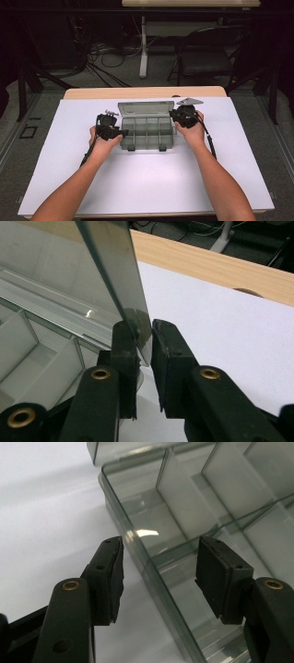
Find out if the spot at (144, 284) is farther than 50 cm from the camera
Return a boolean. False
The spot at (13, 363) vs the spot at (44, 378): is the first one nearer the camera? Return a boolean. False
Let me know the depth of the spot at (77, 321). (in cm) 14.7 cm.
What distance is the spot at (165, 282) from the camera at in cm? 24.6 cm.
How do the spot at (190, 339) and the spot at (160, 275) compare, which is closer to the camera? The spot at (190, 339).
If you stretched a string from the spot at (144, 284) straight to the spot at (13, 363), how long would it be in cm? 14.6 cm.
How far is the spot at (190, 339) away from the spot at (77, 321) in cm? 9.9 cm.
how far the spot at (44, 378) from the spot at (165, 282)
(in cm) 16.2 cm.
